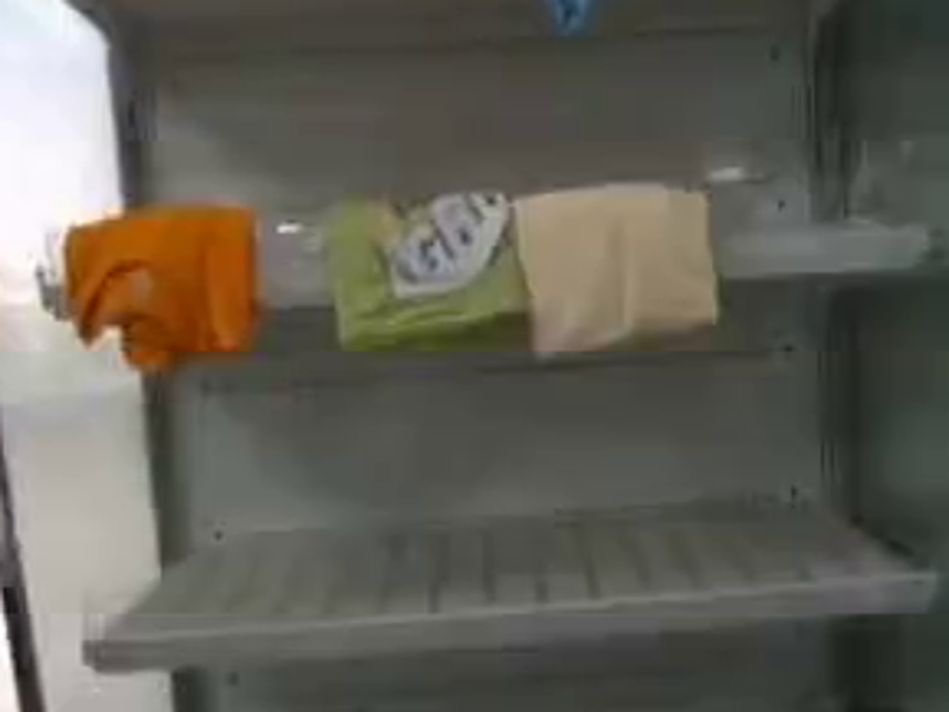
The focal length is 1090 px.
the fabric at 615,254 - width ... 19cm
